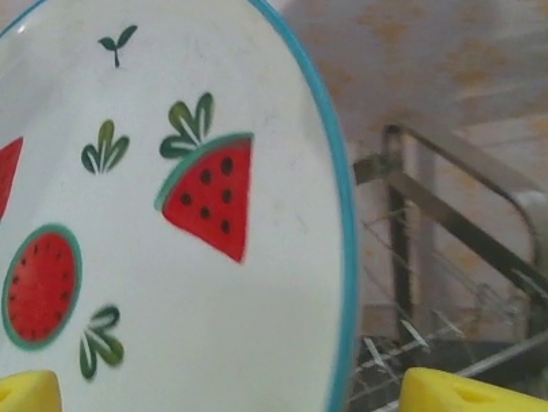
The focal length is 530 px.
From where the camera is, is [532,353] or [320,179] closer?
[320,179]

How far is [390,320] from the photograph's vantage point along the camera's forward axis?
0.77 metres

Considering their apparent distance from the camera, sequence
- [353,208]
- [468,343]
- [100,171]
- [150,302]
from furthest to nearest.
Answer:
[468,343] > [100,171] > [150,302] > [353,208]

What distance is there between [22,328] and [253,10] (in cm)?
12.7

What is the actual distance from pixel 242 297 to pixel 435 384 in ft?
0.17

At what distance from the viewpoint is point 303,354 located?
0.11 meters

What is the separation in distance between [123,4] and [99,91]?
1.18 inches

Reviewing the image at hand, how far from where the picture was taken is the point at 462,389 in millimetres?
84

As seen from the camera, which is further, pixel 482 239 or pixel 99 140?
pixel 482 239

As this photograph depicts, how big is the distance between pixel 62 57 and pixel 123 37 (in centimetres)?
3.2

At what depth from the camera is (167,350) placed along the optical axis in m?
0.14

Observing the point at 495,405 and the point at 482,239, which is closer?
the point at 495,405

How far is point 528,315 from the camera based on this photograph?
0.37 meters

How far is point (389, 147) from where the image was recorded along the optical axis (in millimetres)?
517

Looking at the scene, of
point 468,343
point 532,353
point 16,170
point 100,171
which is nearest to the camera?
point 100,171

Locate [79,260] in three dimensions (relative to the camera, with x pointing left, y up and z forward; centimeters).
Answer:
(6.2, -1.7, 16.4)

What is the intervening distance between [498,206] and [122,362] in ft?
1.85

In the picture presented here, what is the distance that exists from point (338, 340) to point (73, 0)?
0.15 metres

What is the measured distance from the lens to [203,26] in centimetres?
14.8

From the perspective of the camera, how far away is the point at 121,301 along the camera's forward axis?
0.15 meters

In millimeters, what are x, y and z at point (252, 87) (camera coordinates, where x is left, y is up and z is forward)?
(6, 30, 134)

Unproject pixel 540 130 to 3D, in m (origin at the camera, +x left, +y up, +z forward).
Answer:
(-0.269, 0.077, 0.557)

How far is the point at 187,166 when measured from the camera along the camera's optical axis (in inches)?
5.78
